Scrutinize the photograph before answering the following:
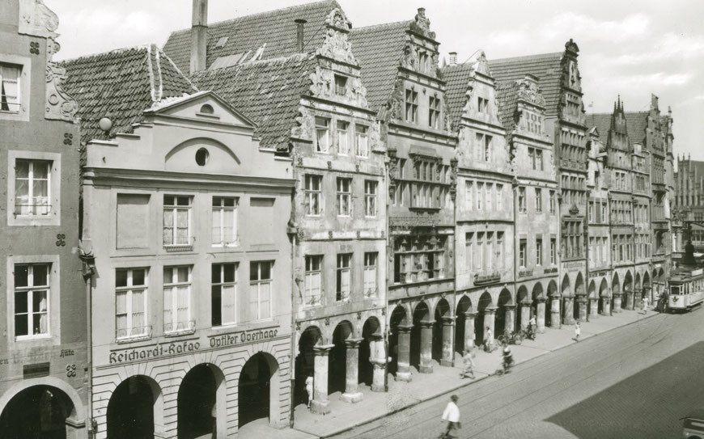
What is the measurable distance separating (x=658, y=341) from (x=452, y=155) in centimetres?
2125

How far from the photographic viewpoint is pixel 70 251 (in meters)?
22.3

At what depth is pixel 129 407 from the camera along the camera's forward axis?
2845 cm

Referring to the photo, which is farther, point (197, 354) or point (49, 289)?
point (197, 354)

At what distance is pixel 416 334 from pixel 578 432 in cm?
1836

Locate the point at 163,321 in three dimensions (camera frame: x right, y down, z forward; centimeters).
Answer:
(-658, 355, 2488)

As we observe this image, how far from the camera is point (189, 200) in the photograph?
85.4ft

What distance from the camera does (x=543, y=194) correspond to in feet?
170

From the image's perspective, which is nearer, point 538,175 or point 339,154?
point 339,154

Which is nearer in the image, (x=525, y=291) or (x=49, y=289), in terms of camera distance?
(x=49, y=289)

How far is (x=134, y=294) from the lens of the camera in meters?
24.2

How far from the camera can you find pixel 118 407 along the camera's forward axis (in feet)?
93.2

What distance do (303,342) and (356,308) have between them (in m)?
3.08

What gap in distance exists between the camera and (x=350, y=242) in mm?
33031

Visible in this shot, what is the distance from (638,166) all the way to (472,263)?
3562 cm

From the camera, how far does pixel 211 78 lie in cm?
3738

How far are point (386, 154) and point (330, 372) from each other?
12.2 metres

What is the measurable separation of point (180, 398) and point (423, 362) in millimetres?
13896

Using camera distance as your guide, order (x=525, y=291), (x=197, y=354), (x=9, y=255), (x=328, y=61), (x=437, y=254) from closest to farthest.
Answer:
(x=9, y=255) < (x=197, y=354) < (x=328, y=61) < (x=437, y=254) < (x=525, y=291)

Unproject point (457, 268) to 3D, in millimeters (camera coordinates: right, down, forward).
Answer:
(6079, 2841, 41094)

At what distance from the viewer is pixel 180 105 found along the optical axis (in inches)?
995

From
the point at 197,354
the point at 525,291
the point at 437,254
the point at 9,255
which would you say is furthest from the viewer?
the point at 525,291

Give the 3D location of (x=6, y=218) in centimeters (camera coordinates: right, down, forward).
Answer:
(-1018, -2, 2106)
